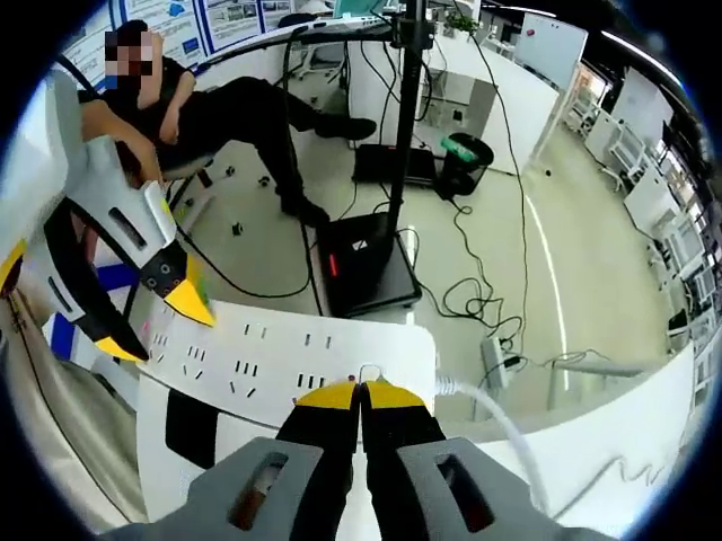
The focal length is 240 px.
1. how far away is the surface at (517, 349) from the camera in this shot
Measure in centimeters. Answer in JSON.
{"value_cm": 82.5}
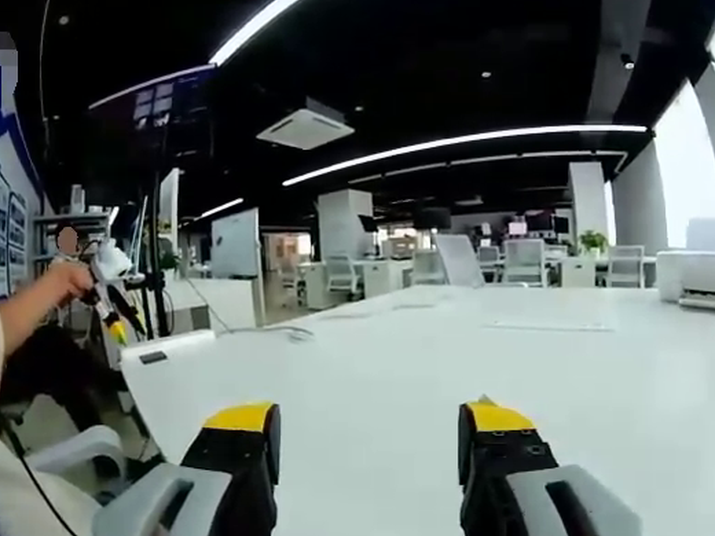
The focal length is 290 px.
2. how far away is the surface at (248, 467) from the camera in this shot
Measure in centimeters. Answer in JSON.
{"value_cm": 6.2}
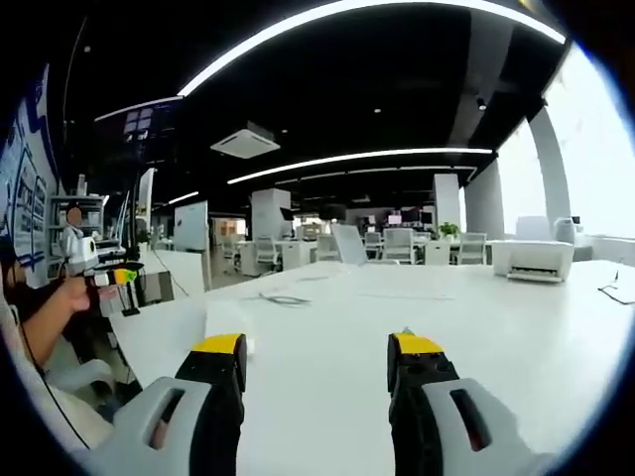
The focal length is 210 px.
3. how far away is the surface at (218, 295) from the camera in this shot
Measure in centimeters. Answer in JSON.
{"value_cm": 59.4}
